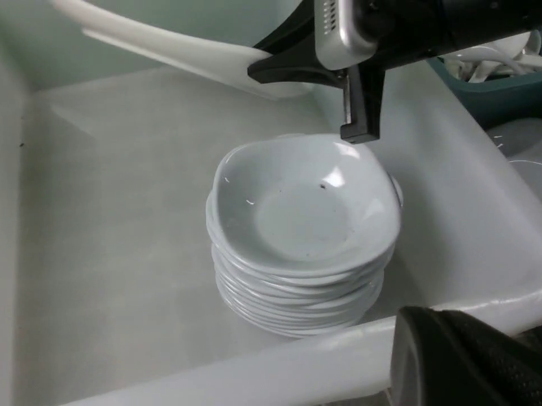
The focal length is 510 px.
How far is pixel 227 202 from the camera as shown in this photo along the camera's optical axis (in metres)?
0.367

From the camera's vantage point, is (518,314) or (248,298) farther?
(248,298)

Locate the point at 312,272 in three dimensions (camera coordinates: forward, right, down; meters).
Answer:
(0.327, 0.026, 0.044)

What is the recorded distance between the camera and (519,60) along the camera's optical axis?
61.1 centimetres

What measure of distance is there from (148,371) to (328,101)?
33.5cm

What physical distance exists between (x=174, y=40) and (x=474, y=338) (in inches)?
13.13

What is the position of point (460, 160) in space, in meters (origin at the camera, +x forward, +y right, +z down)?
(0.354, 0.128, -0.029)

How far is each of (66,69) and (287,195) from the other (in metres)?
0.383

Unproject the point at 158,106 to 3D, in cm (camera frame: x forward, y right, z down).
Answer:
(60.7, -13.4, -11.6)

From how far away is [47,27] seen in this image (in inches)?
22.54

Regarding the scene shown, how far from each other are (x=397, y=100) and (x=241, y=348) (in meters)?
0.236

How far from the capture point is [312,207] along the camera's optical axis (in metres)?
0.379

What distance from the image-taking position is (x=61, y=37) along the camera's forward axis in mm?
585

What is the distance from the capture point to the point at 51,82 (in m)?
0.624

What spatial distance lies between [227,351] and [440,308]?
18.4cm

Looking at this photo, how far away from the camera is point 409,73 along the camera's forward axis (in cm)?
40.3

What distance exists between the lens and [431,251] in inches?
16.25

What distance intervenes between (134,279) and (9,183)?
0.176m

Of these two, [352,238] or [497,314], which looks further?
[352,238]

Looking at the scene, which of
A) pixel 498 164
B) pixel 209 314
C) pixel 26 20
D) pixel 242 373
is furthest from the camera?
pixel 26 20

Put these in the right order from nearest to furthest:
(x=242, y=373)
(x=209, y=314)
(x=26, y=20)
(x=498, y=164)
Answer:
(x=242, y=373)
(x=498, y=164)
(x=209, y=314)
(x=26, y=20)

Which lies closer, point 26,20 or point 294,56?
point 294,56

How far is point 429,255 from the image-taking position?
0.416 metres
